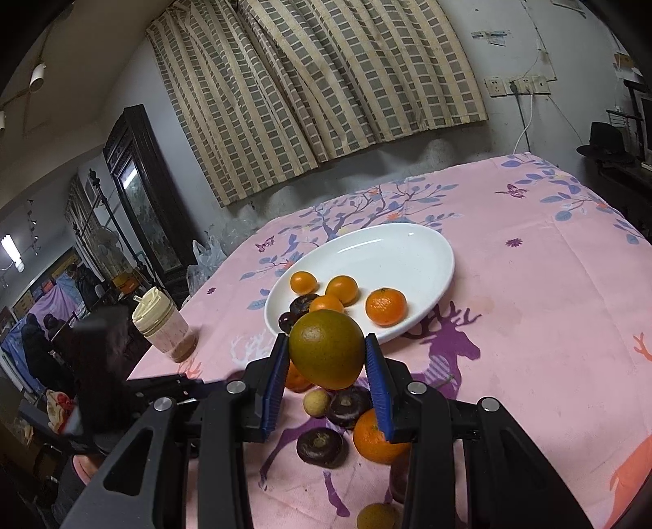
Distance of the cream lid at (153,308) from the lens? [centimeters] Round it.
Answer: 33
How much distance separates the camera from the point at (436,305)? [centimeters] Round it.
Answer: 26
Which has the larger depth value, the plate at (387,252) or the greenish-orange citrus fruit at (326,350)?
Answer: plate
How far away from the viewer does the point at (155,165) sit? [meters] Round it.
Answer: 1.24
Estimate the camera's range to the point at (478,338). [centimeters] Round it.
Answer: 20
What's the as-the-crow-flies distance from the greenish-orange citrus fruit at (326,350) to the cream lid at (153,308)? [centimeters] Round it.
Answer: 36
